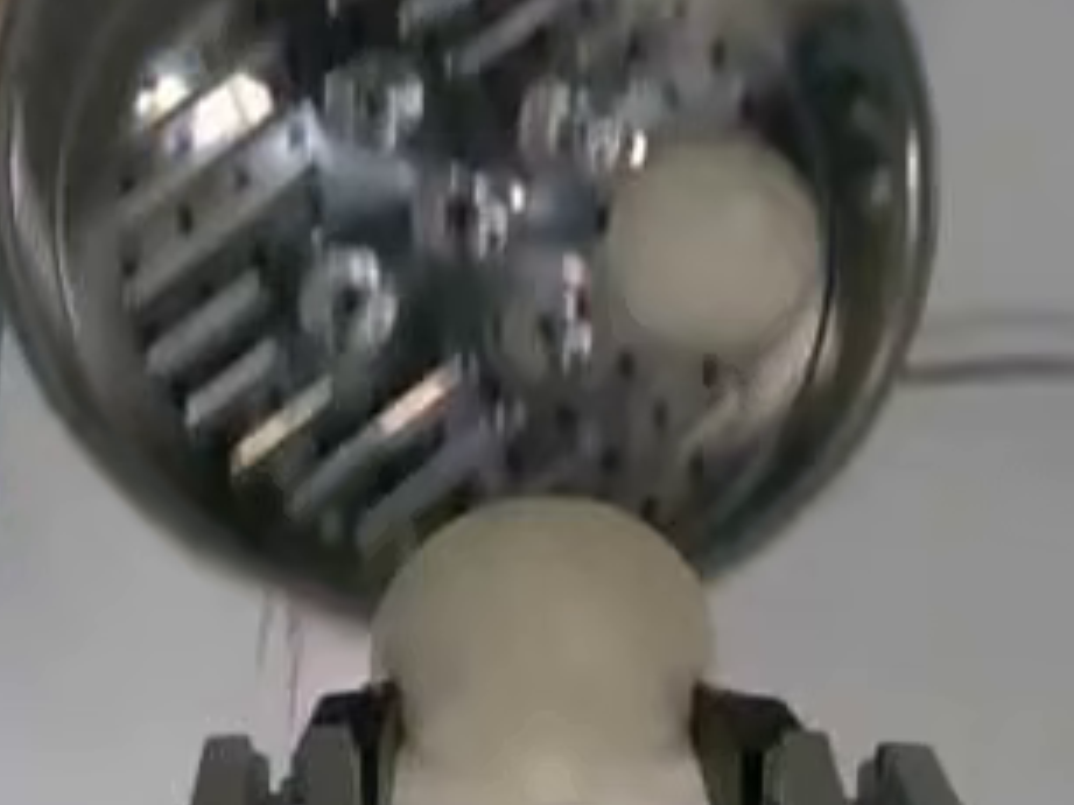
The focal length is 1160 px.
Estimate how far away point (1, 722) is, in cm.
51.8
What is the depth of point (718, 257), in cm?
39.2
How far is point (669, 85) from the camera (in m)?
0.444
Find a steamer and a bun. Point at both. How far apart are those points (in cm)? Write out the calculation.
Steamer: at (113, 8), depth ≈ 40.6 cm
Bun: at (715, 250), depth ≈ 39.2 cm
Offset across the image ≈ 22.6 cm
Depth offset = 40.6 − 39.2 = 1.4 cm
Total distance = √(offset across the image² + depth offset²) = √(22.6² + 1.4²) = 22.6 cm
